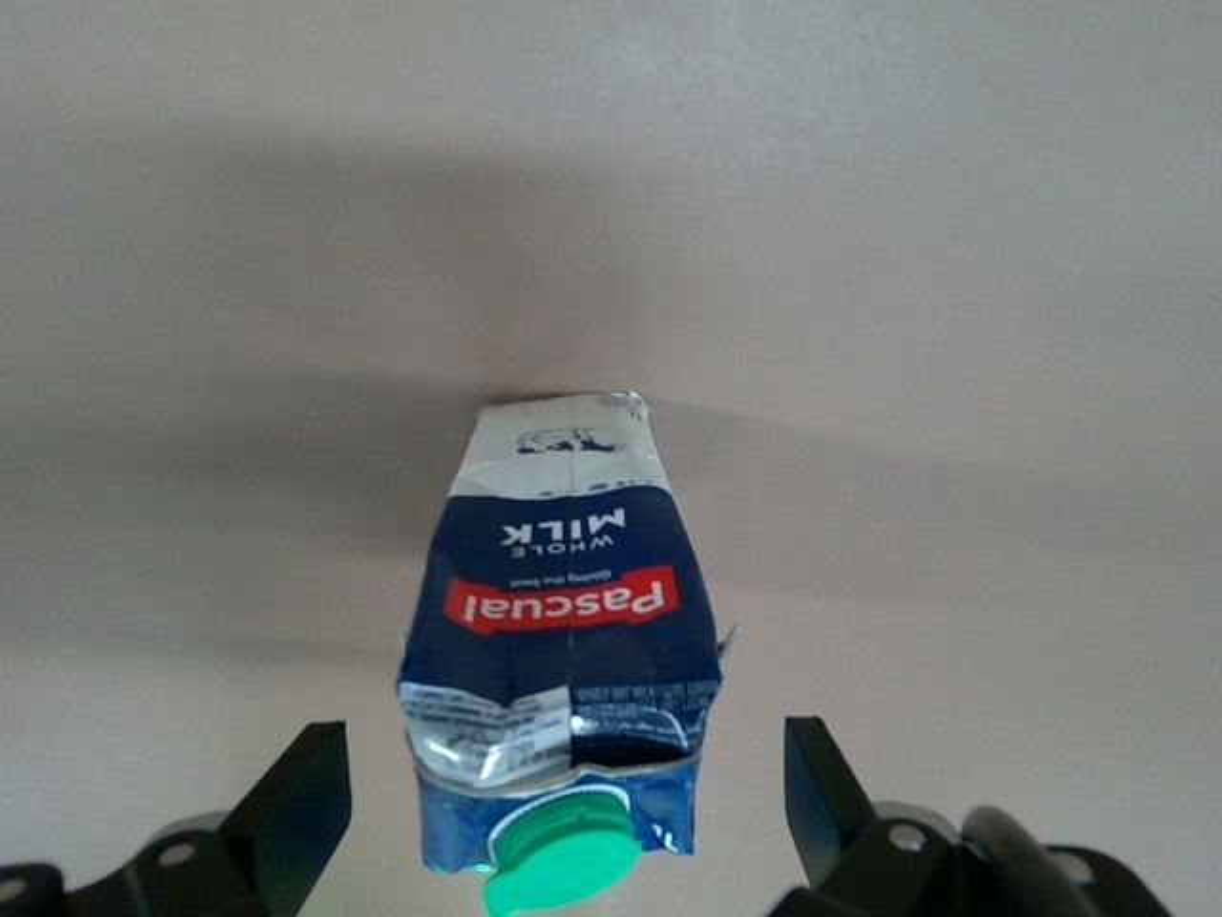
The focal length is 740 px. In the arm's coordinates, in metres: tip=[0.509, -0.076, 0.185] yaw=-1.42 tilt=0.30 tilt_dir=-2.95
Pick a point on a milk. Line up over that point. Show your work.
Milk: at (558, 652)
Going straight down, the gripper lands at: (566, 730)
Offset right in the picture ≈ -0.001 m
Offset up in the picture ≈ 0.019 m
Picture right, in the arm's axes = (cos(yaw), sin(yaw)) = (cos(-1.42), sin(-1.42)) = (0.150, -0.989)
Picture up, in the arm's axes = (-sin(yaw), cos(yaw)) = (0.989, 0.150)
Move = offset right · picture right + offset up · picture up = -0.001 · (0.150, -0.989) + 0.019 · (0.989, 0.150) = (0.019, 0.004) m
New position = tip + move = (0.509, -0.076) + (0.019, 0.004) = (0.528, -0.072) m
Length of the move = √(0.019² + 0.004²) = 0.019 m
Lined up before moving (within 0.02 m)? 0.019 < 0.02, so yes
